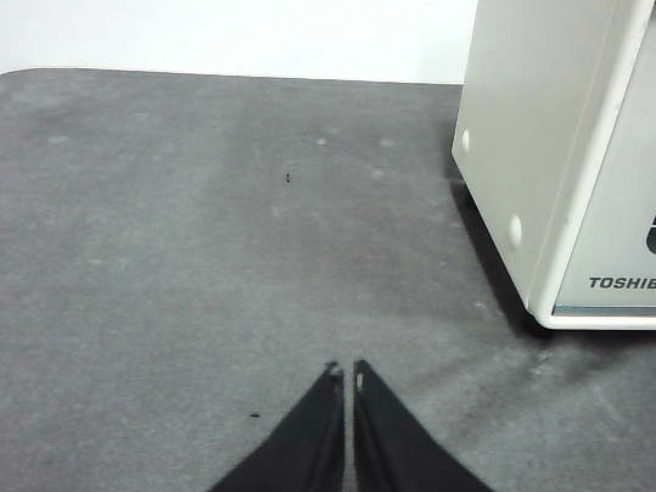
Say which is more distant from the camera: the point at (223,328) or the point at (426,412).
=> The point at (223,328) is farther.
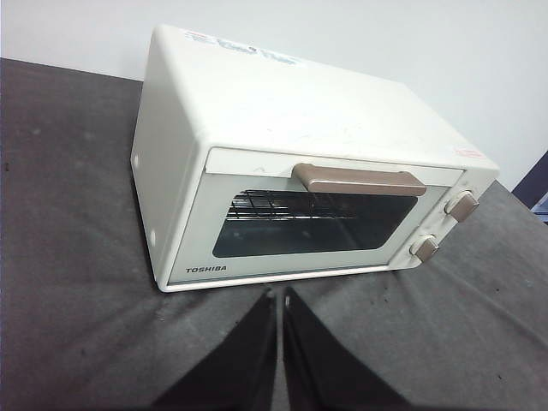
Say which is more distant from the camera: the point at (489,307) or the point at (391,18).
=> The point at (391,18) is farther.
